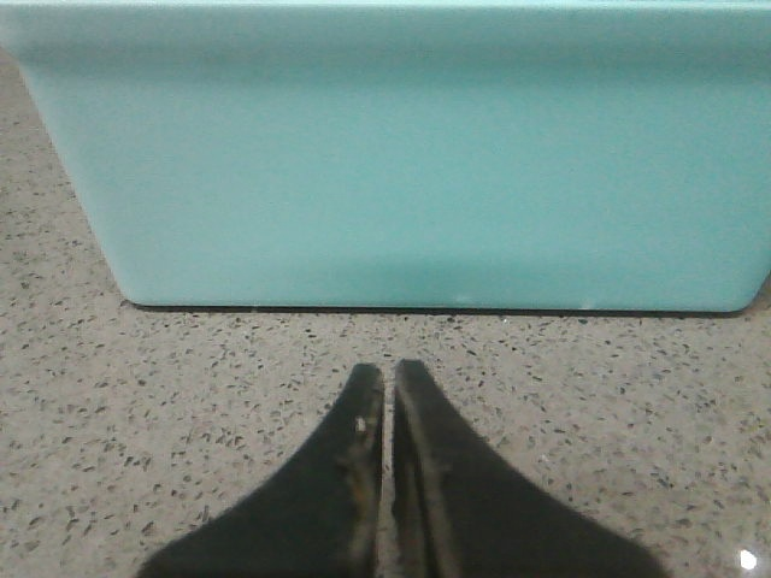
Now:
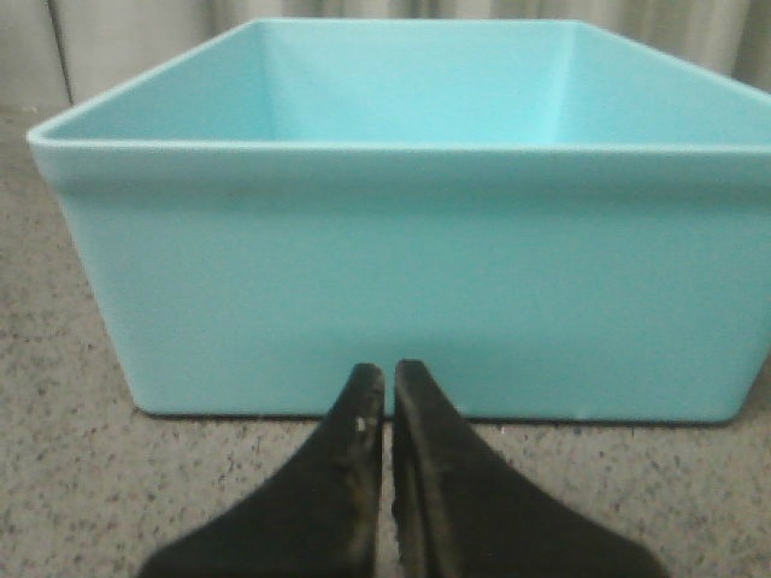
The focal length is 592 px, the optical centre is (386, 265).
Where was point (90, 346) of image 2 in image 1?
[75, 243]
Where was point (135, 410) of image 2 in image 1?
[124, 301]
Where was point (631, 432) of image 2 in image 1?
[639, 322]
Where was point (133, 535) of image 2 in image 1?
[126, 423]
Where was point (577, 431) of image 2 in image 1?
[583, 321]
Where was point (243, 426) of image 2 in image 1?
[237, 317]
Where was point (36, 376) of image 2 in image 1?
[19, 270]
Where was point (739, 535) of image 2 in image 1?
[746, 421]
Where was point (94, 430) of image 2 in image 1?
[81, 322]
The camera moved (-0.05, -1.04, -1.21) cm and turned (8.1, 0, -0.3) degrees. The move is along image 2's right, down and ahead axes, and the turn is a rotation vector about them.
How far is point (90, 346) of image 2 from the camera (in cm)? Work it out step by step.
Same point in image 1: (75, 243)
Lens distortion: small
With the camera's turn undone = (75, 243) rotated by (-8.1, 0, 0.3) degrees = (73, 325)
Disparity in y = 325 − 346 = -21 px
Pixels from centre = 325 − 265 = 60 px
Depth = (focal length × move down − pixels from centre × move ahead) ÷ disparity = (592 × (-1.04) − 60 × (-1.21)) ÷ (-21) = (-615.68 − (-72.6)) ÷ (-21) = -543.08 ÷ (-21) = 25.9 cm
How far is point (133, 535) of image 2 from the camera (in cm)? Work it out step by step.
Same point in image 1: (126, 423)
Lens distortion: small
With the camera's turn undone = (126, 423) rotated by (-8.1, 0, 0.3) degrees = (112, 515)
Disparity in x = 112 − 133 = -21 px
Pixels from centre = 112 − 386 = -274 px
Depth = (focal length × move right − pixels from centre × move ahead) ÷ disparity = (592 × (-0.05) − (-274) × (-1.21)) ÷ (-21) = (-29.6 − 331.54) ÷ (-21) = -361.14 ÷ (-21) = 17.2 cm
